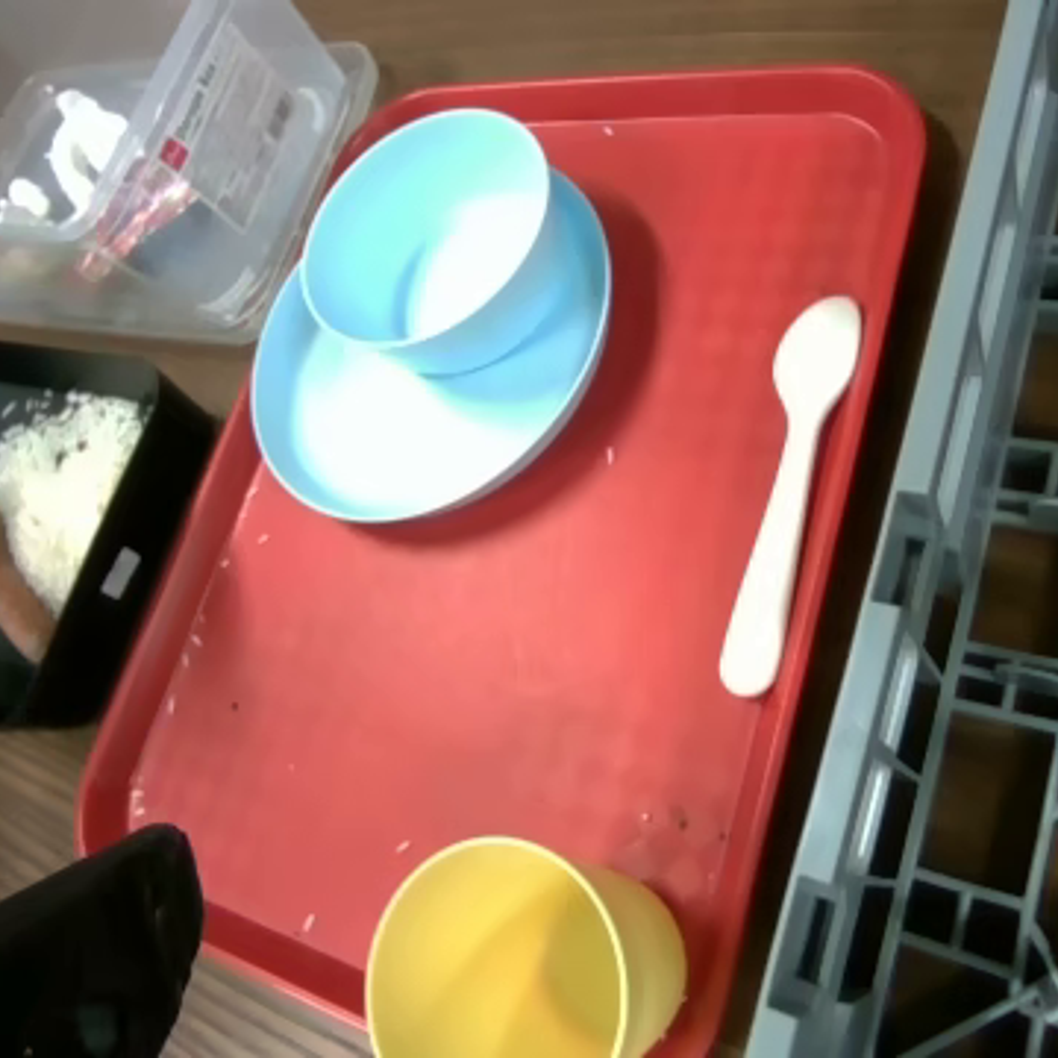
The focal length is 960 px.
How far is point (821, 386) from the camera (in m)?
0.35
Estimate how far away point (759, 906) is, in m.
0.30
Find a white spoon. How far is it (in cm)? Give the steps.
Position in the image: (815, 362)
Opposite edges: (733, 691), (831, 297)
Size in pixels = √((831 − 733)² + (691 − 297)²) = 406 px
Physical size ≈ 15.4 cm
Distance = focal length × physical size / size in pixels = 960 × 15.4 / 406 = 36.4 cm
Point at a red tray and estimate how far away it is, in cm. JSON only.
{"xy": [421, 686], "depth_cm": 38.0}
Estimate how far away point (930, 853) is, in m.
0.29
